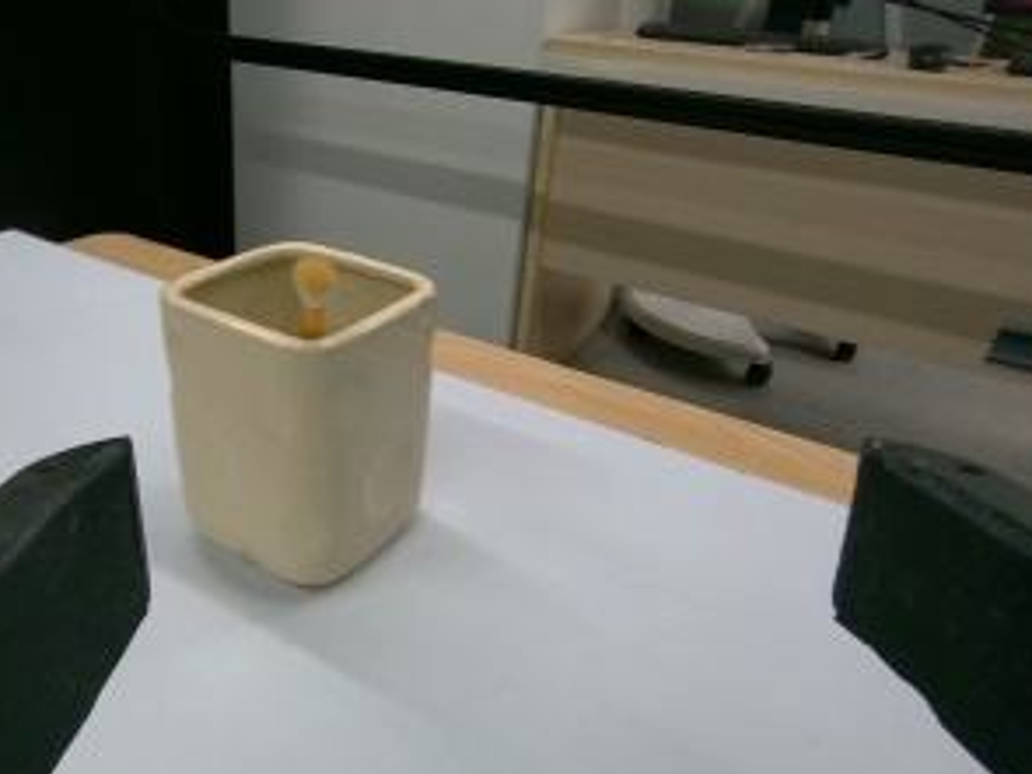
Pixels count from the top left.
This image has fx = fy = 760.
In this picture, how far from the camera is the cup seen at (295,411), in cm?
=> 24.4 cm
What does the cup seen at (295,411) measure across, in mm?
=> 93 mm
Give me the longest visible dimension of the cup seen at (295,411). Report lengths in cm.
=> 13.5 cm
